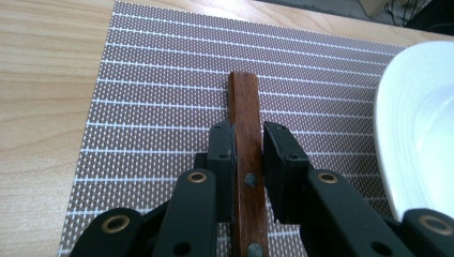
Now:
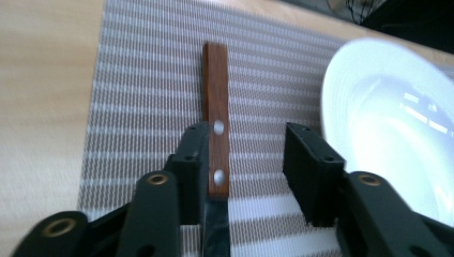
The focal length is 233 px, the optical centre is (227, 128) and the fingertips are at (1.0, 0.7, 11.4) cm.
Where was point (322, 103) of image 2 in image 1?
[377, 127]
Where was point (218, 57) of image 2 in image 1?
[247, 86]
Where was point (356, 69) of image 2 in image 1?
[421, 82]
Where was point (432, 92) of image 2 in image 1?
out of view
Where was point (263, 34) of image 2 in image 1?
[296, 51]
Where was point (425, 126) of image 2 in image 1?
out of view
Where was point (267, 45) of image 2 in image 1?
[301, 63]
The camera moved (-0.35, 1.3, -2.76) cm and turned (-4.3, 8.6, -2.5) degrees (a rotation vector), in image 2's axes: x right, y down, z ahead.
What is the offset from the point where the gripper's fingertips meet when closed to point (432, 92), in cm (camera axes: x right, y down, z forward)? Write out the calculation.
Match in image 1: out of view, so can't triangulate
Depth ~ 20.8 cm
Right of the camera ~ 18.5 cm
Down from the camera ~ -3.3 cm
Offset = (right, down, depth) - fingertips = (18.5, -3.3, 20.8) - (1.0, 0.7, 11.4) = (17.5, -4.0, 9.4) cm
Would closing now pinch that exact spot? no
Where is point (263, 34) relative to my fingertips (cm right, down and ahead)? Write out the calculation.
Match in image 1: (296, 51)
Lens distortion: small
Corrected for the turn = (296, 51) rotated by (4.3, -8.6, 2.5) degrees = (264, 36)
Parallax in y = 36 - 34 = 2 px, too small to triangulate
Depth ~ 19.8 cm
Right of the camera = (x - centre x) * depth / focal length = (263 - 227) * 19.8 / 233 = 3.1 cm
Down from the camera = (y - centre y) * depth / focal length = (34 - 128) * 19.8 / 233 = -8.0 cm
Offset = (right, down, depth) - fingertips = (3.1, -8.0, 19.8) - (1.0, 0.7, 11.4) = (2.1, -8.7, 8.4) cm
Would closing now pinch that exact spot? no
